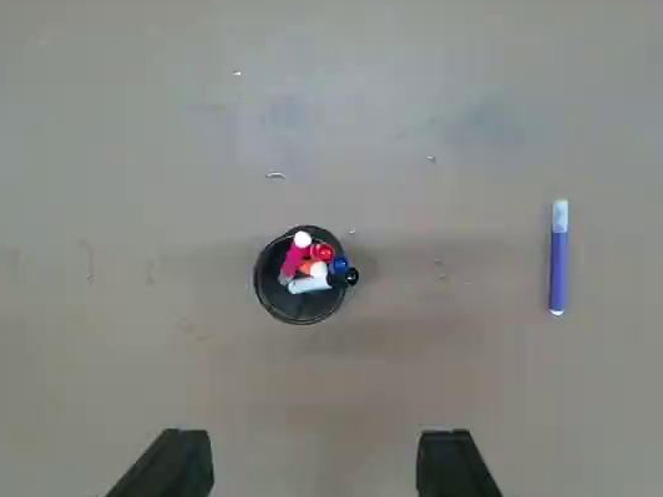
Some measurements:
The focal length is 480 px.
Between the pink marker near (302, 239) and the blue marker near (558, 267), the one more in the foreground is the pink marker.
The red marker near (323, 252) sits 41.9 centimeters from the camera.
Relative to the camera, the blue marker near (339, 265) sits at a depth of 41.7 centimeters.
